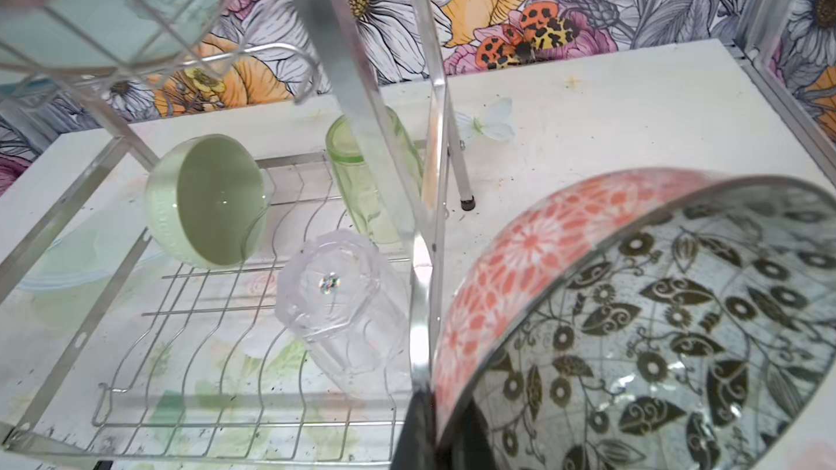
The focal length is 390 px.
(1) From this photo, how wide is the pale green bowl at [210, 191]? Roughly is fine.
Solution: About 107 mm.
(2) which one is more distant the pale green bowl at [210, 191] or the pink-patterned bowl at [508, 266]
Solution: The pale green bowl.
